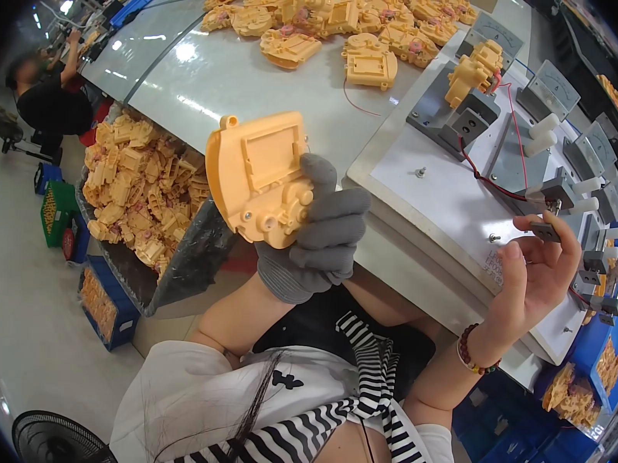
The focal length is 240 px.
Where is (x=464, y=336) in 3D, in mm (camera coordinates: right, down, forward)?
(176, 117, 207)

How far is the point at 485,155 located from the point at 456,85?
3.47 inches

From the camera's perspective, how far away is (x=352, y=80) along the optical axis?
0.860 feet

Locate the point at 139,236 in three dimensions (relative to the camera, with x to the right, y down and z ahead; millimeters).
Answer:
(-411, 6, 469)

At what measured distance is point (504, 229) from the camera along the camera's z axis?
7.06 inches

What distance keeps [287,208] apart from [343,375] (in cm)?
23.9

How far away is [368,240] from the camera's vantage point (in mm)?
259

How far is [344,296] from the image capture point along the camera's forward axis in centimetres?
38.4

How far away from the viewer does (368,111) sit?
275 millimetres

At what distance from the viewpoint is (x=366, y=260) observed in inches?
10.27

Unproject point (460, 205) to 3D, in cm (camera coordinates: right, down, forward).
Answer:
(14.1, -2.6, 18.9)

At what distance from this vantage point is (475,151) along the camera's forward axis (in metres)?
0.190

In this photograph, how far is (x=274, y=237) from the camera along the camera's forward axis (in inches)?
6.75

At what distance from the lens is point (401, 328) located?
1.368ft
